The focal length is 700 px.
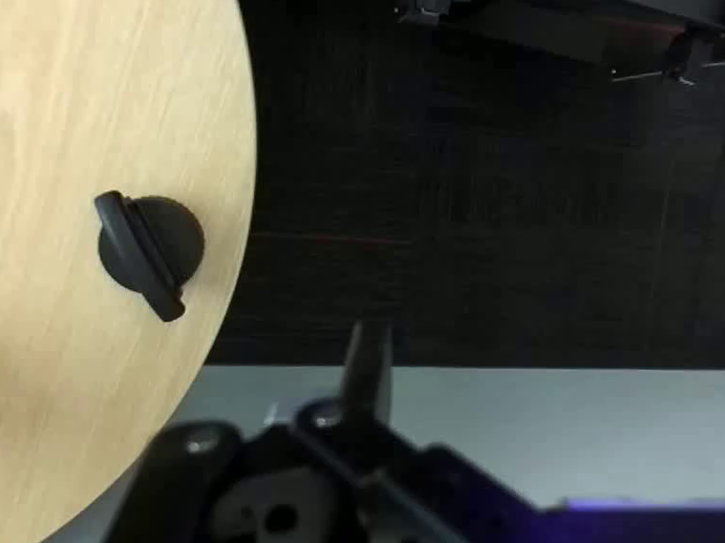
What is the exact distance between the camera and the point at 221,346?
134.1 cm

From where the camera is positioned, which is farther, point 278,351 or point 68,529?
point 278,351

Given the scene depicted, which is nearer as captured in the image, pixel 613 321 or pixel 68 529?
pixel 68 529

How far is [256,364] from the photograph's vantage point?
1.36 m

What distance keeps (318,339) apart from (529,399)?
0.42m

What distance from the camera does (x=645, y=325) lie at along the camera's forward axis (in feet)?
4.68

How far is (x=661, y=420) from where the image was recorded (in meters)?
1.13

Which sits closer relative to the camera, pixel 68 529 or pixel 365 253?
pixel 68 529

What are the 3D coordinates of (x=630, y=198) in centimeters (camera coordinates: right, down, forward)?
(54.3, -14.9, 136.6)

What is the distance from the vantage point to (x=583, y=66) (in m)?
1.29

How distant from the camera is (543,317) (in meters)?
1.40

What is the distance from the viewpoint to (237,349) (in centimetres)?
134.4

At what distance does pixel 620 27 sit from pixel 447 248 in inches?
20.90

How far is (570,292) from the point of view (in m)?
1.39

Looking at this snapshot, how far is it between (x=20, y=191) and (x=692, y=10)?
48.9cm

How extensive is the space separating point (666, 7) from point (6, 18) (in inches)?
17.63

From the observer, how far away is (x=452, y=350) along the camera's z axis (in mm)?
1384

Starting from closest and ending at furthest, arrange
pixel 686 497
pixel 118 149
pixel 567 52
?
pixel 118 149, pixel 686 497, pixel 567 52

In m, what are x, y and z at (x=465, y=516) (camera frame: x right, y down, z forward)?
(0.013, 0.030, 0.085)

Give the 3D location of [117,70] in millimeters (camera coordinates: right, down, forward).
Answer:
(-165, -137, 499)

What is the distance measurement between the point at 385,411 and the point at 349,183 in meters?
1.18

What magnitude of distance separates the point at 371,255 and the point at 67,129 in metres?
0.86

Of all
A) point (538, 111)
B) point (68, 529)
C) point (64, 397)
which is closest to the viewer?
point (64, 397)
